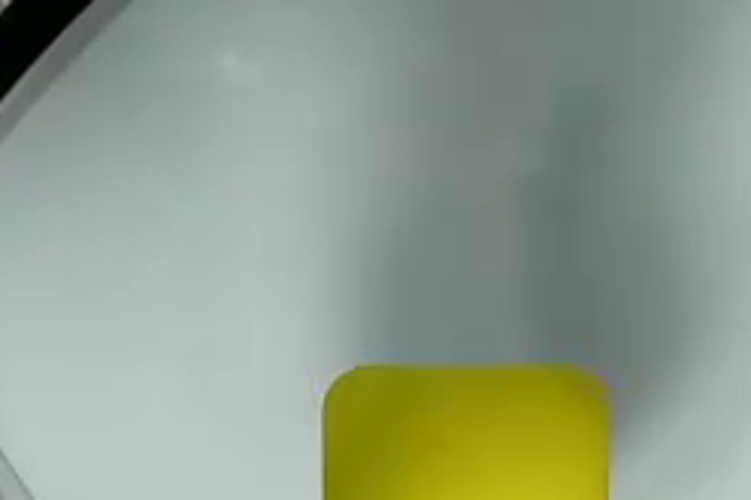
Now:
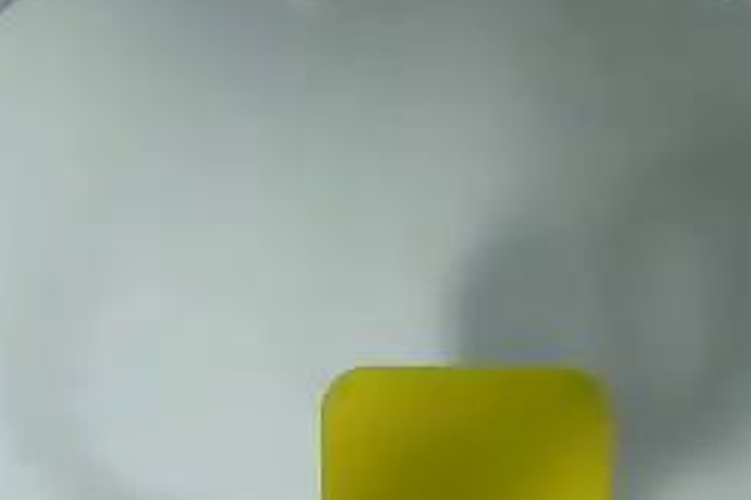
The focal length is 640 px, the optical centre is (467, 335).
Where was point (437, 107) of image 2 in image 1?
[648, 88]
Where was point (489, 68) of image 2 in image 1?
[677, 46]
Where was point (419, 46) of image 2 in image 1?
[608, 35]
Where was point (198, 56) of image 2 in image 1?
[366, 77]
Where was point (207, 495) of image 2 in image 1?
out of view
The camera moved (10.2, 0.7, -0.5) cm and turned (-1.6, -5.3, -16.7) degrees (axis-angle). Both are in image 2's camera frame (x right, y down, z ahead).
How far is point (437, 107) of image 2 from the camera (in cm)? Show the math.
Match in image 1: (648, 88)
Lens distortion: too large to triangulate
Depth by eye ≈ 17.9 cm
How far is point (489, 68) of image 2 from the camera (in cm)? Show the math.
Match in image 1: (677, 46)
Lens distortion: too large to triangulate
Depth by eye ≈ 17.7 cm
